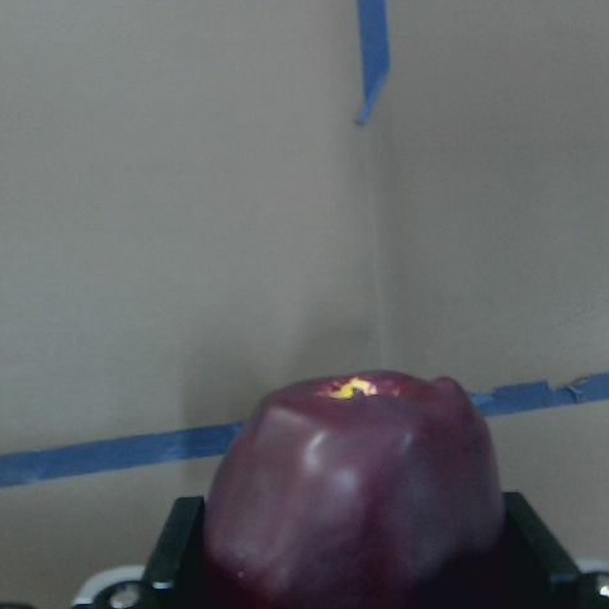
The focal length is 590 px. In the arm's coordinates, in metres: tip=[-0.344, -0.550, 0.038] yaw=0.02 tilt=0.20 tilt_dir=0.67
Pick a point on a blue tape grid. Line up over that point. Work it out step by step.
Blue tape grid: pixel (36, 466)
Going straight down, the gripper lands at: (345, 517)
Error right in the image: about -0.091 m
Error up in the image: about 0.010 m
Image right, in the arm's axes = (cos(yaw), sin(yaw)) = (cos(0.02), sin(0.02)) = (1.000, 0.020)
Image up, in the arm's axes = (-sin(yaw), cos(yaw)) = (-0.020, 1.000)
Move = error right * image right + error up * image up = -0.091 * (1.000, 0.020) + 0.010 * (-0.020, 1.000) = (-0.091, 0.008) m
Goal = tip + move = (-0.344, -0.550) + (-0.091, 0.008) = (-0.435, -0.542) m
Length of the move = sqrt((-0.091)^2 + 0.008^2) = 0.091 m
Lined up to begin with (within 0.02 m)? 0.091 >= 0.02, so no
